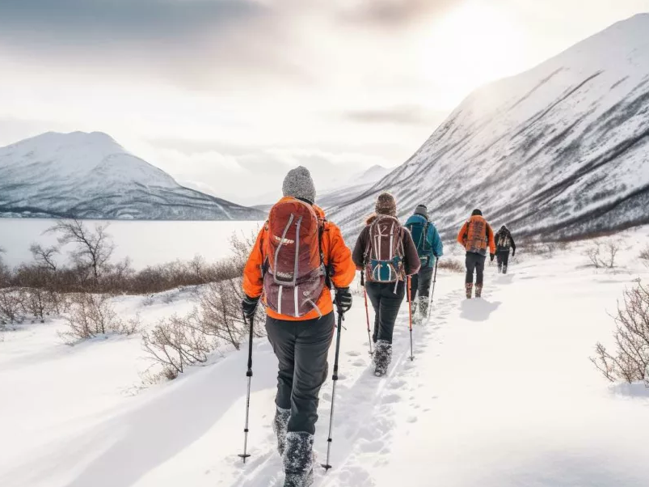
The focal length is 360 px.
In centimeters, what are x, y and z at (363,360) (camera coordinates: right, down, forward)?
(66, 202, 621)

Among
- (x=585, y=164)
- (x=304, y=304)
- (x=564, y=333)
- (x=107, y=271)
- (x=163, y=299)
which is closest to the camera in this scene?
(x=304, y=304)

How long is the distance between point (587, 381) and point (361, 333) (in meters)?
4.15

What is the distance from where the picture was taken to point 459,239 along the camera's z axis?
33.2ft

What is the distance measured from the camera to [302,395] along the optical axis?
325cm

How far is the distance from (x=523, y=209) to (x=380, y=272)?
67362 mm

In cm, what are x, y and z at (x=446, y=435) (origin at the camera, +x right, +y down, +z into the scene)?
(116, 184, 347)

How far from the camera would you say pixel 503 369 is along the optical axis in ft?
16.4

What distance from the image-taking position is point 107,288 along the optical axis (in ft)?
101

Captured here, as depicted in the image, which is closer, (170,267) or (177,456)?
(177,456)

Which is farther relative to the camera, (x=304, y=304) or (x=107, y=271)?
(x=107, y=271)

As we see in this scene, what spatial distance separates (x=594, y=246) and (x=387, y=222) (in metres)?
19.3

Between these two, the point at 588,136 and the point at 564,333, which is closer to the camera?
the point at 564,333

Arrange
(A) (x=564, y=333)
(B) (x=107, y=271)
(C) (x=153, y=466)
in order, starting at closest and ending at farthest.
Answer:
(C) (x=153, y=466) < (A) (x=564, y=333) < (B) (x=107, y=271)

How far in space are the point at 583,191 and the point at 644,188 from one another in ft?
26.8

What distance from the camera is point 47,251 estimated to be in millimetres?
40216

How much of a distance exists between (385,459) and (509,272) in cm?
1418

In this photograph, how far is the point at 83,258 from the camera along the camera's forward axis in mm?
48770

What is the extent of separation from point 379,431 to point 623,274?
33.9ft

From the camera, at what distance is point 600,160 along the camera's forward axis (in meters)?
65.2

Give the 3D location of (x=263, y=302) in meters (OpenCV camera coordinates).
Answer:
(-0.56, 0.54, 3.24)

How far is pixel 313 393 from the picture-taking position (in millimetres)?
3300

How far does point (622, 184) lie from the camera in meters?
53.7
